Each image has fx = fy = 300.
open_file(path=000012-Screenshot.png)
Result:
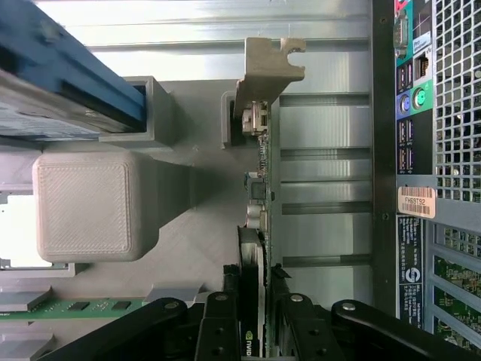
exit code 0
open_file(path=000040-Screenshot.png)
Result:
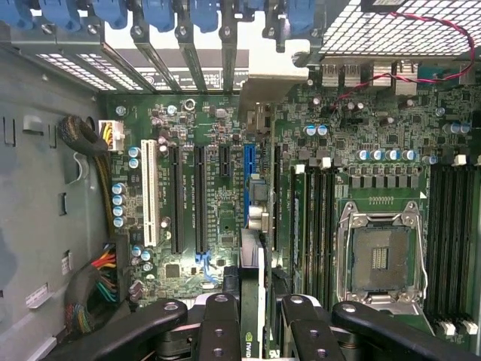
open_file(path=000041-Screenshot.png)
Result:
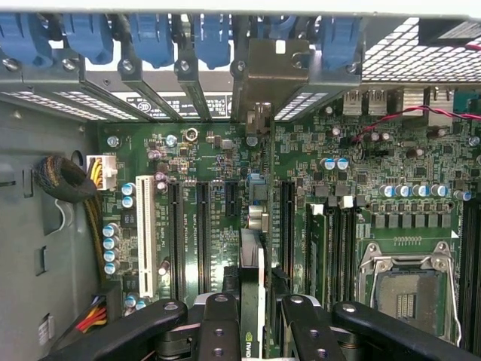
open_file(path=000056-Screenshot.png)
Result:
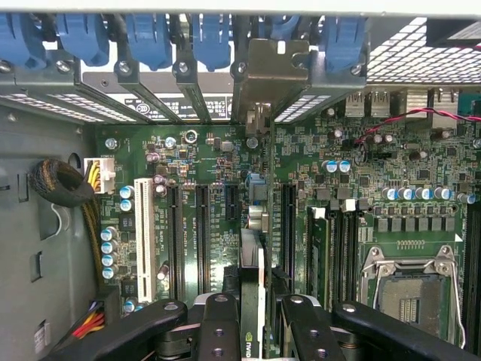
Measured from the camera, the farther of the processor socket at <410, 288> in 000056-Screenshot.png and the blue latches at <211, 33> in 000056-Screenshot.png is the processor socket.
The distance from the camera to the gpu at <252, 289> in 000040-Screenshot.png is 130 mm.
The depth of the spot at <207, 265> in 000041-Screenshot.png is 221 mm.
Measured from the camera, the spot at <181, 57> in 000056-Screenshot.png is 101 mm away.
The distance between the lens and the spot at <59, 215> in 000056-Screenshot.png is 169 mm.
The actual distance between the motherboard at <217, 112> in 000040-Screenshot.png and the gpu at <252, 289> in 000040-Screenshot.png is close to 157 mm.
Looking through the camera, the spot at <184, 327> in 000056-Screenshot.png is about 90 mm away.
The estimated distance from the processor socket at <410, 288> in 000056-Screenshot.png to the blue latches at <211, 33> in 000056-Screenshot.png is 232 mm.
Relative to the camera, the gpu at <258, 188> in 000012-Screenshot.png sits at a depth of 147 mm.
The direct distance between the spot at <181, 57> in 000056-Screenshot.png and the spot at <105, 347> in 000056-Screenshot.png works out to 90 mm.
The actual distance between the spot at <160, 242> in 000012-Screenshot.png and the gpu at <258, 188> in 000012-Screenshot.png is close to 107 mm.
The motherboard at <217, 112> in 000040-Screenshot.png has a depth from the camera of 246 mm.
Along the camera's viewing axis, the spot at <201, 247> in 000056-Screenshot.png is 217 mm out.
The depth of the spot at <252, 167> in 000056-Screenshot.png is 215 mm.
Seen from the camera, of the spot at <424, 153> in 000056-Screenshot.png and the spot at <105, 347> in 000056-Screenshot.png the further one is the spot at <424, 153> in 000056-Screenshot.png.
